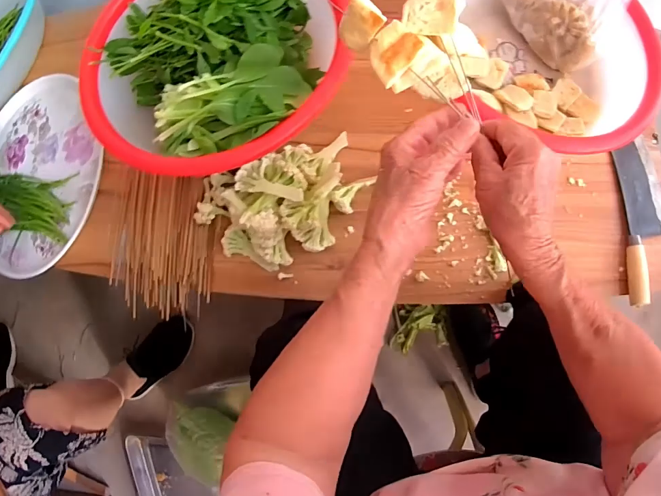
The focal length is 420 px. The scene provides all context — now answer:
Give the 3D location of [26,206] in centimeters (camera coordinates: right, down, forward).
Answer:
(-52.1, -4.5, 57.6)

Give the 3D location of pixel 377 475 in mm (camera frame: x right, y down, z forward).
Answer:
(49, 283, 463)

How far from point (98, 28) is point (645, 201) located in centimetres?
82.2

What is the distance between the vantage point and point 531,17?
0.488 metres

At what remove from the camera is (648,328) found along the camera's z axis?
0.718 metres

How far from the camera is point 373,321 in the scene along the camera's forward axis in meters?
0.317

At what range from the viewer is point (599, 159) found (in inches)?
19.62

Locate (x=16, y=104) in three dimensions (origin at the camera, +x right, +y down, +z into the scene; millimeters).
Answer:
(-627, -242, 614)

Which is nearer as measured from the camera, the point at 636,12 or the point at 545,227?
the point at 545,227

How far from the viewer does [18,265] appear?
0.565 m

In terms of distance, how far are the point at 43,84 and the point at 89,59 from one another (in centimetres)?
27.0

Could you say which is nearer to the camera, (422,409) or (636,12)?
(636,12)

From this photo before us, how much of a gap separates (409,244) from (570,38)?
41.7cm

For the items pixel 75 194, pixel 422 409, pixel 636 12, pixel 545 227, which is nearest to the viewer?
pixel 545 227

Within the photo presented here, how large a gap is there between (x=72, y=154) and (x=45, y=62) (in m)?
1.464

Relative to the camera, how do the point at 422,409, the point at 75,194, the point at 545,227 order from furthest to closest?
1. the point at 422,409
2. the point at 75,194
3. the point at 545,227

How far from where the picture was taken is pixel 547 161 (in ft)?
0.893

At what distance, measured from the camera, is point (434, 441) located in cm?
72.8

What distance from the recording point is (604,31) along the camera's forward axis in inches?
16.82

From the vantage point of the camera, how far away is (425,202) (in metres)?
0.304

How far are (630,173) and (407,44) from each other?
42.2 cm

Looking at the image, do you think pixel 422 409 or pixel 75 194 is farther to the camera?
pixel 422 409

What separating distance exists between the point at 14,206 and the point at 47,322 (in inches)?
14.03
